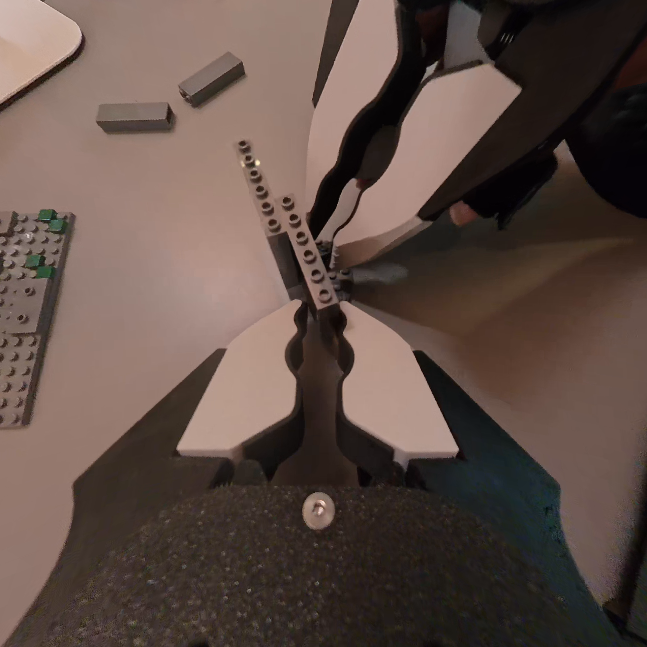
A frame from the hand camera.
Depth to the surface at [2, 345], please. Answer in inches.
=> approximately 5.8 in
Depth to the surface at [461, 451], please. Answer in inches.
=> approximately 2.5 in
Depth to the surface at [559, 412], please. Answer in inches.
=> approximately 5.5 in
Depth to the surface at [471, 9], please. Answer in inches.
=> approximately 3.4 in
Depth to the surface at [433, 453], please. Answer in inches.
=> approximately 2.5 in
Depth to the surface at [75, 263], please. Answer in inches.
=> approximately 6.6 in
